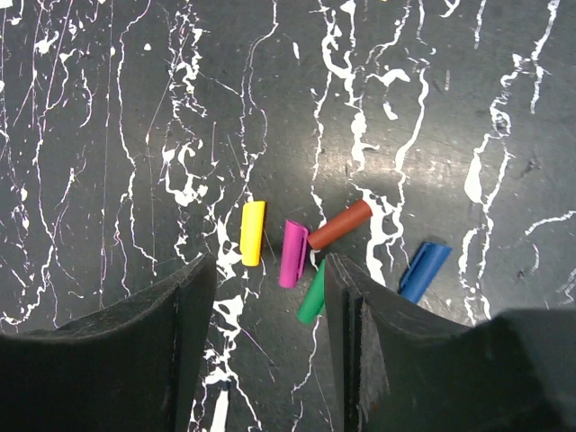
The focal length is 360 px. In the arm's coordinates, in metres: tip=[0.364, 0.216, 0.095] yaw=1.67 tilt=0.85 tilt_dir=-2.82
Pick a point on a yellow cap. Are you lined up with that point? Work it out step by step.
Yellow cap: at (253, 211)
Where the gripper would land if it went straight down: (300, 239)
Gap right in the picture ≈ -0.029 m
Gap up in the picture ≈ 0.017 m
Picture right, in the arm's axes = (cos(yaw), sin(yaw)) = (cos(1.67), sin(1.67)) = (-0.099, 0.995)
Picture up, in the arm's axes = (-sin(yaw), cos(yaw)) = (-0.995, -0.099)
Move = gap right × picture right + gap up × picture up = -0.029 × (-0.099, 0.995) + 0.017 × (-0.995, -0.099) = (-0.014, -0.031) m
Target = tip + move = (0.364, 0.216) + (-0.014, -0.031) = (0.350, 0.185) m
Length of the move = √((-0.014)² + (-0.031)²) = 0.034 m
Lined up (within 0.02 m)? 0.034 ≥ 0.02, so no
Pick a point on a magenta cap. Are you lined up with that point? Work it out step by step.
Magenta cap: at (294, 233)
Where the gripper would land if it went straight down: (300, 239)
Gap right in the picture ≈ -0.004 m
Gap up in the picture ≈ 0.003 m
Picture right, in the arm's axes = (cos(yaw), sin(yaw)) = (cos(1.67), sin(1.67)) = (-0.099, 0.995)
Picture up, in the arm's axes = (-sin(yaw), cos(yaw)) = (-0.995, -0.099)
Move = gap right × picture right + gap up × picture up = -0.004 × (-0.099, 0.995) + 0.003 × (-0.995, -0.099) = (-0.003, -0.004) m
Target = tip + move = (0.364, 0.216) + (-0.003, -0.004) = (0.361, 0.212) m
Length of the move = √((-0.003)² + (-0.004)²) = 0.005 m
Lined up (within 0.02 m)? 0.005 < 0.02, so yes
